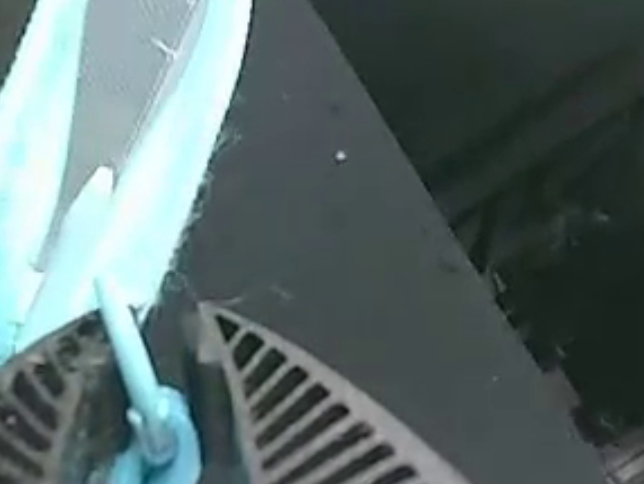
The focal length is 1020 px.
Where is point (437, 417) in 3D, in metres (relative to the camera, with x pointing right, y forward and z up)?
(0.050, 0.463, -0.076)

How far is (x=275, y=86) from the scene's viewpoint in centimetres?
51.0

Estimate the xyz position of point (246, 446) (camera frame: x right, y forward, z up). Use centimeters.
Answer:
(-0.8, 10.8, -2.1)

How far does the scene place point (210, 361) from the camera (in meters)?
0.123

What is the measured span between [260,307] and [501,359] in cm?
14.3

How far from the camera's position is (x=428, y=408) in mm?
461

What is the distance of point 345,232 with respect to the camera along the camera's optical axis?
1.591 ft

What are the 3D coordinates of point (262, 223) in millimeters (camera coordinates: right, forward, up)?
(-26, 453, 8)

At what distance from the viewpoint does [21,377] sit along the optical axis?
0.114 meters

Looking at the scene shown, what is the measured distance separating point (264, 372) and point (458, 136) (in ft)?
2.361

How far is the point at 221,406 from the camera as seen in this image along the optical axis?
121mm

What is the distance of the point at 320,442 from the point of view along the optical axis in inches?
4.25

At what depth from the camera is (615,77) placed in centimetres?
73.3

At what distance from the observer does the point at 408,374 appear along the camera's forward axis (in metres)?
0.464
